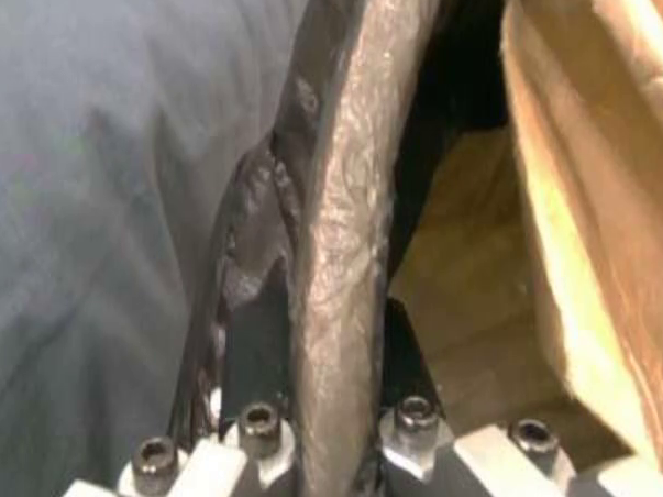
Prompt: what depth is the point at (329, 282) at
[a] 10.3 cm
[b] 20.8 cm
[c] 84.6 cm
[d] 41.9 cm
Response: [a] 10.3 cm

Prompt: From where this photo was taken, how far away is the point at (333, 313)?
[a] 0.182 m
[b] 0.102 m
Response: [b] 0.102 m

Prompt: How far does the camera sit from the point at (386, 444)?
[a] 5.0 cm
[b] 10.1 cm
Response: [b] 10.1 cm

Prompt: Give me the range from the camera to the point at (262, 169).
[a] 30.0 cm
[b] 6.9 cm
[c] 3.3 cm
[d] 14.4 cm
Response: [d] 14.4 cm

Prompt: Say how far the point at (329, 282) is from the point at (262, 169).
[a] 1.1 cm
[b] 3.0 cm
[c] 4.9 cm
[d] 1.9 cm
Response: [c] 4.9 cm

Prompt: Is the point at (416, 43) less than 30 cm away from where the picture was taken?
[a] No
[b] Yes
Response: [b] Yes

